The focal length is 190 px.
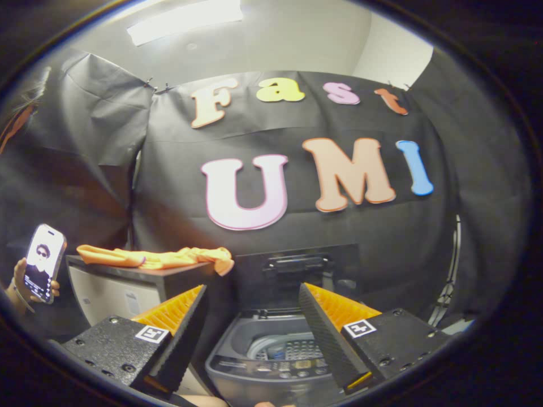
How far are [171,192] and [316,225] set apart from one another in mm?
506

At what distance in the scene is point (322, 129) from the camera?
65.4cm

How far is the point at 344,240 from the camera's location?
551 millimetres

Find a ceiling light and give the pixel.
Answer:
(186, 20)

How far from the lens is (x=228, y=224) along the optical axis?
555 mm

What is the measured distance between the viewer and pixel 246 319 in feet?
1.285

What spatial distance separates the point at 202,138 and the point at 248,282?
61.1 centimetres

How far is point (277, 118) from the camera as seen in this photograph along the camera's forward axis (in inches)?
26.10

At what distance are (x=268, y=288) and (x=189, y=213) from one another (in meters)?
0.367

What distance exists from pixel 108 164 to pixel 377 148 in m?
1.054

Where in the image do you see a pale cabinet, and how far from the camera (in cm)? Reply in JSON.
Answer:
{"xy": [115, 294], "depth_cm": 17.0}

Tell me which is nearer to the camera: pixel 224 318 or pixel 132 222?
pixel 224 318

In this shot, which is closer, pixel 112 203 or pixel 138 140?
pixel 112 203

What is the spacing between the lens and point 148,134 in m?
0.642

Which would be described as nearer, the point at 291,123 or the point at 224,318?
the point at 224,318

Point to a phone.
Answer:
(43,263)

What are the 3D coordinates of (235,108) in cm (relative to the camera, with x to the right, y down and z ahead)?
(-14.4, -46.3, 67.9)

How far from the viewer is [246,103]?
685 mm

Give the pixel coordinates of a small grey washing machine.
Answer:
(279, 353)

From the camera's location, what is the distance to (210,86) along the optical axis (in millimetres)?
726

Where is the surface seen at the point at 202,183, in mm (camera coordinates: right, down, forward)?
(-231, -80, 593)
